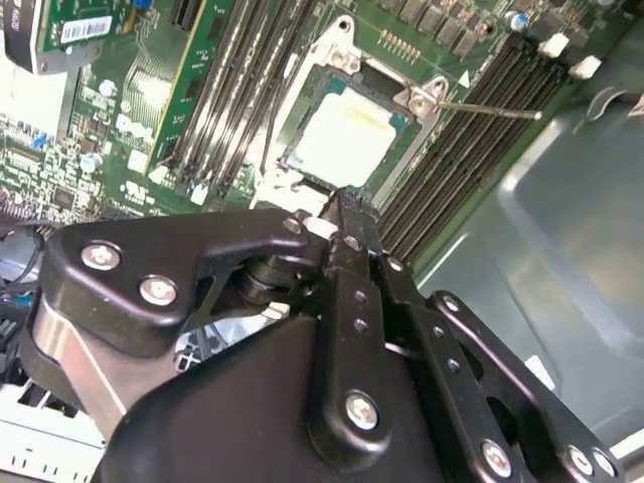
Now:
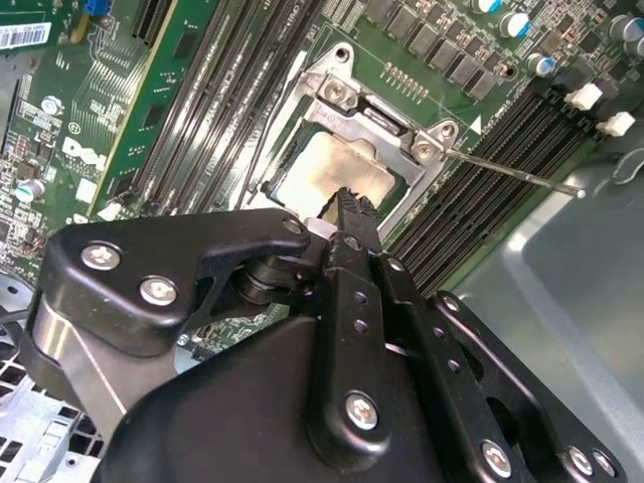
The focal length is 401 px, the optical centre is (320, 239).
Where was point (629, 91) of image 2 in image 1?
[598, 38]
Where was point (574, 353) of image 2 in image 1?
[553, 264]
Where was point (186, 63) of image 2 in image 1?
[216, 43]
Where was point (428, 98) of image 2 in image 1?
[420, 58]
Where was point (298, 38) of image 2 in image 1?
[306, 15]
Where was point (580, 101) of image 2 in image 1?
[549, 49]
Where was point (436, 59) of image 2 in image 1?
[424, 24]
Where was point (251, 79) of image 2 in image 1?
[268, 54]
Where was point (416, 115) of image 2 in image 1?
[410, 73]
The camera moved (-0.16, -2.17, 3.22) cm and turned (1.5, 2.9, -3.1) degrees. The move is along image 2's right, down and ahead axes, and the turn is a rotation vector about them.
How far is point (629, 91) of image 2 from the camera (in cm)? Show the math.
Same point in image 1: (598, 38)
Lens distortion: small
Corrected for the turn = (598, 38) rotated by (-1.5, -2.9, 3.1) degrees = (575, 71)
Shift in x = 575 − 629 = -54 px
Pixels from centre = 575 − 320 = 255 px
Depth = (focal length × move right − pixels from centre × move ahead) ÷ shift = (401 × (-0.16) − 255 × 3.22) ÷ (-54) = (-64.16 − 821.1) ÷ (-54) = -885.26 ÷ (-54) = 16.4 cm
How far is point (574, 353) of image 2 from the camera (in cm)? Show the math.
Same point in image 1: (553, 264)
Lens distortion: small
Corrected for the turn = (553, 264) rotated by (-1.5, -2.9, 3.1) degrees = (525, 285)
Shift in y = 285 − 353 = -68 px
Pixels from centre = 285 − 239 = 46 px
Depth = (focal length × move down − pixels from centre × move ahead) ÷ shift = (401 × (-2.17) − 46 × 3.22) ÷ (-68) = (-870.17 − 148.12) ÷ (-68) = -1018.29 ÷ (-68) = 15.0 cm
